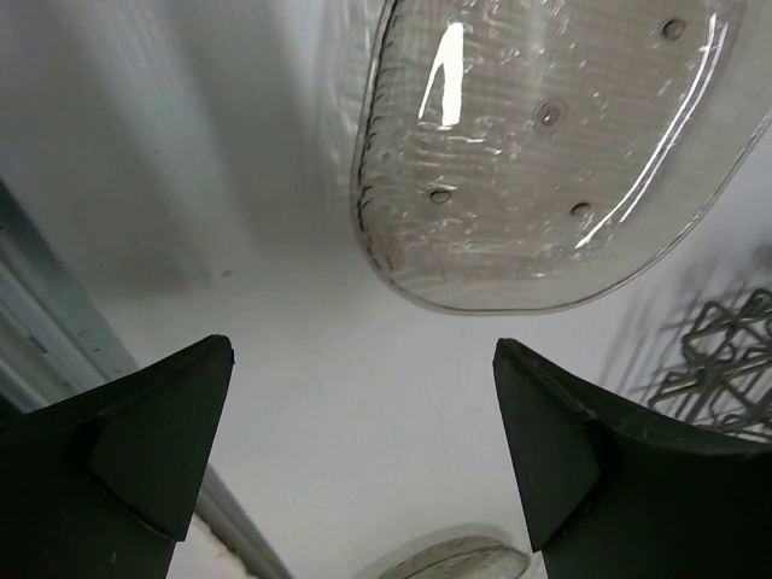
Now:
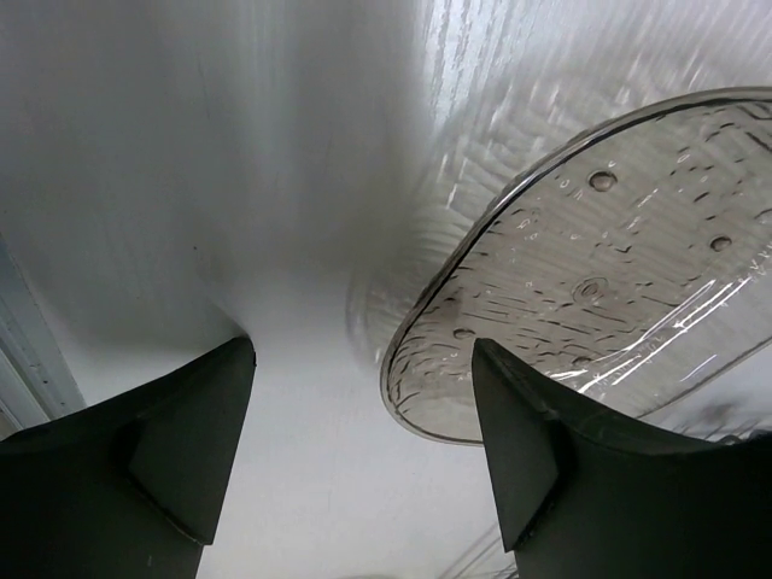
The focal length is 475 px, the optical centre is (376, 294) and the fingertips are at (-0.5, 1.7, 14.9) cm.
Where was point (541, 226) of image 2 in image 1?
[468, 53]
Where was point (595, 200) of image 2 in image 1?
[512, 9]
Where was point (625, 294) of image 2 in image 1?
[594, 115]
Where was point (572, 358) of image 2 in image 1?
[570, 207]
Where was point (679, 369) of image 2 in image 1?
[696, 193]
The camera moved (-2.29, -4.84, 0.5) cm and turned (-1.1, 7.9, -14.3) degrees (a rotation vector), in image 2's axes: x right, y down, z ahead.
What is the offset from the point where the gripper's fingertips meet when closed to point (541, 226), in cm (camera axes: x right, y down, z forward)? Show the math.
In image 1: (468, 53)
Lens distortion: small
With the camera's turn undone = (468, 53) rotated by (1.1, -7.9, 14.3) degrees = (459, 70)
Parallax in y = 70 - 226 = -156 px
Pixels from centre = 70 - 294 = -224 px
Depth = (focal length * move down - pixels from centre * move ahead) / parallax = (475 * (-4.84) - (-224) * 0.5) / (-156) = (-2299 - (-112)) / (-156) = -2187 / (-156) = 14.0 cm
Right of the camera = (x - centre x) * depth / focal length = (541 - 376) * 14.0 / 475 = 4.9 cm
Down from the camera = (y - centre y) * depth / focal length = (226 - 294) * 14.0 / 475 = -2.0 cm
Offset = (right, down, depth) - fingertips = (4.9, -2.0, 14.0) - (-0.5, 1.7, 14.9) = (5.4, -3.7, -0.9) cm
Between the fingers? no
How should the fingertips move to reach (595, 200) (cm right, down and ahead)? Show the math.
In image 1: (512, 9)
Lens distortion: small
With the camera's turn undone = (512, 9) rotated by (1.1, -7.9, 14.3) degrees = (510, 41)
Parallax in y = 41 - 200 = -159 px
Pixels from centre = 41 - 294 = -253 px
Depth = (focal length * move down - pixels from centre * move ahead) / parallax = (475 * (-4.84) - (-253) * 0.5) / (-159) = (-2299 - (-126.5)) / (-159) = -2172.5 / (-159) = 13.7 cm
Right of the camera = (x - centre x) * depth / focal length = (595 - 376) * 13.7 / 475 = 6.3 cm
Down from the camera = (y - centre y) * depth / focal length = (200 - 294) * 13.7 / 475 = -2.7 cm
Offset = (right, down, depth) - fingertips = (6.3, -2.7, 13.7) - (-0.5, 1.7, 14.9) = (6.8, -4.4, -1.2) cm
Between the fingers? no
